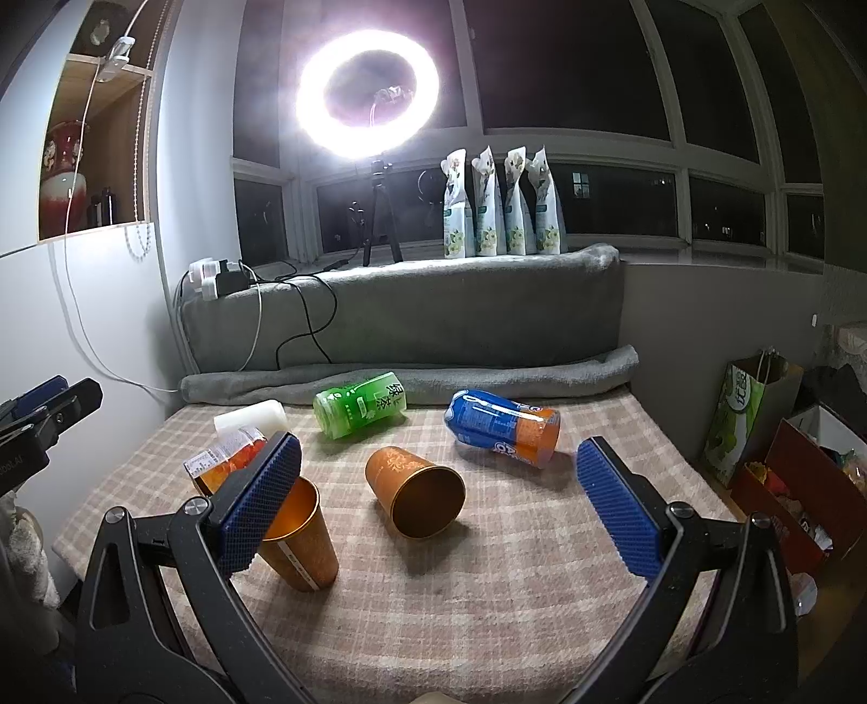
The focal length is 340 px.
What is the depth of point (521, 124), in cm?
106.0
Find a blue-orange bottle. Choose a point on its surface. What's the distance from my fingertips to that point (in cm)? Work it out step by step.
Where the fingertips would meet: pixel (438, 435), depth ≈ 12.9 cm
Blue-orange bottle: pixel (504, 428), depth ≈ 33.8 cm
Ahead = object depth − fingertip depth = 33.8 − 12.9 = 20.9 cm
Right of the fingertips ≈ 7.0 cm
Down from the fingertips ≈ 5.3 cm
Distance = √(ahead² + right² + down²) = √(20.9² + 7.0² + 5.3²) = 22.7 cm
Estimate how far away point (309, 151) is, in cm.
111.6
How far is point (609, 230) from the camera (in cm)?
117.1
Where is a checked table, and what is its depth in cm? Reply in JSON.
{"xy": [487, 595], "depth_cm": 19.8}
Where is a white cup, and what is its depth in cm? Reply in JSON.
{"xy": [251, 416], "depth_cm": 36.9}
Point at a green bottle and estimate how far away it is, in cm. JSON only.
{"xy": [360, 403], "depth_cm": 42.6}
